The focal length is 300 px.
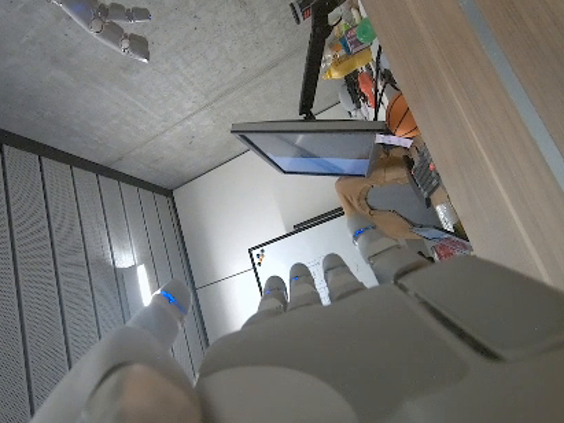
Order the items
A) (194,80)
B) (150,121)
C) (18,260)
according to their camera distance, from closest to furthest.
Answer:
(18,260) < (194,80) < (150,121)

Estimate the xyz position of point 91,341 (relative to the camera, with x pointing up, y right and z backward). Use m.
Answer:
(-0.631, -1.008, -1.428)

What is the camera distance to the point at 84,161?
1.809 metres

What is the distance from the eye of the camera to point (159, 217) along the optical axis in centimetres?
241.3

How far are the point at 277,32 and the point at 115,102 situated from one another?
89.1 centimetres

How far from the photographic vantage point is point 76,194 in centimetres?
165.4

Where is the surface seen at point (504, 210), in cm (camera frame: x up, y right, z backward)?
(-0.1, 22.7, -36.8)

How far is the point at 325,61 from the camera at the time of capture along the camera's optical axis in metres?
1.588

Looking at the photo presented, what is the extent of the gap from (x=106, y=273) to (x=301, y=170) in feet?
4.276

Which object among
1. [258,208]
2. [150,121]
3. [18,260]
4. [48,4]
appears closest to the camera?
[48,4]

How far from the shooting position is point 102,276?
5.390 ft

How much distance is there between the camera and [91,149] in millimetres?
1749

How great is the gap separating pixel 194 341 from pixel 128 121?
1.534 meters

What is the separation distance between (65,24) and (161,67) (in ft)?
1.457

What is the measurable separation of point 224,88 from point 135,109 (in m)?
0.520

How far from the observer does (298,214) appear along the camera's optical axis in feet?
7.902

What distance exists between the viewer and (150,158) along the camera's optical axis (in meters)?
2.118

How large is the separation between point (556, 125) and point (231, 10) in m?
1.388

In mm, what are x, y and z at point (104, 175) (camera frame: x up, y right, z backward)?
(237, -1238, -1957)

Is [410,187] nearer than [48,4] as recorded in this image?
No

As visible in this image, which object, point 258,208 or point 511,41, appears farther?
point 258,208

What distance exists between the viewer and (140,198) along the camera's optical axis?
225.6 cm

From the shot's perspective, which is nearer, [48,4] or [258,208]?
[48,4]
